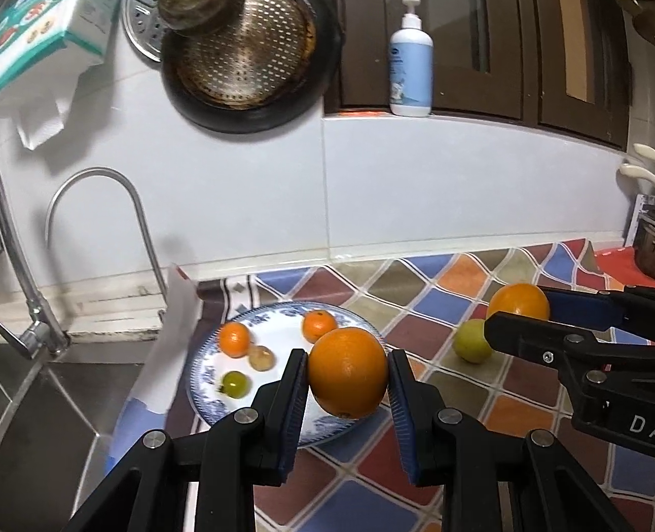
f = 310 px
* **depth at the folded white paper near (174, 335):** 34.2cm
* **the blue-and-white plate near (209, 370) camera range:** 31.5cm
* **depth reading for the small green fruit near (234, 382):** 28.3cm
* **range the brownish fruit near (260, 357) to the blue-and-white plate near (209, 370):** 6.4cm
* **depth at the point at (243, 216):** 42.2cm
* **camera-nearest of the point at (221, 315) and the brownish fruit near (260, 357):** the brownish fruit near (260, 357)
* **which nearer the point at (287, 453) vs the pump bottle near (411, 61):** the point at (287, 453)
* **the point at (467, 362) camera distance:** 31.2cm
